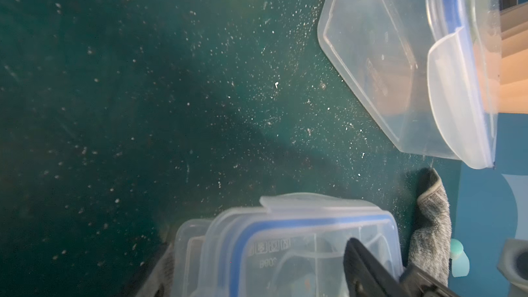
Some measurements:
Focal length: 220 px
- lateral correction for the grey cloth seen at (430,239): right
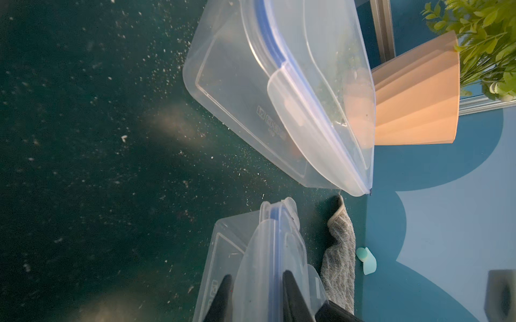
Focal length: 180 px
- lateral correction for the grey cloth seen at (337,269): right
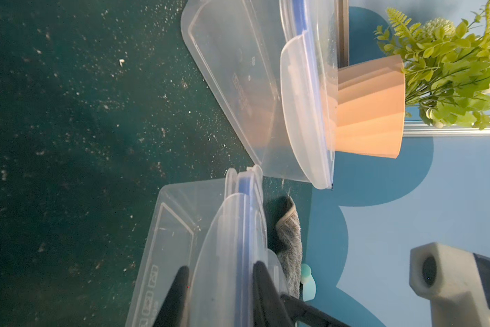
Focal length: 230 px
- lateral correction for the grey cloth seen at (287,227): right
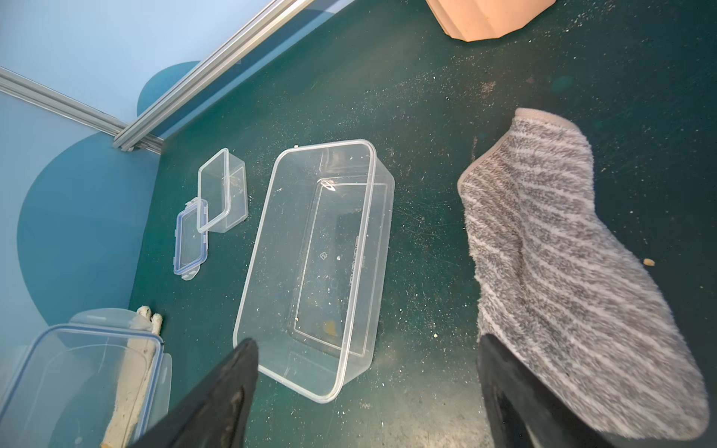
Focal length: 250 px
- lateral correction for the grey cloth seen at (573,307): right
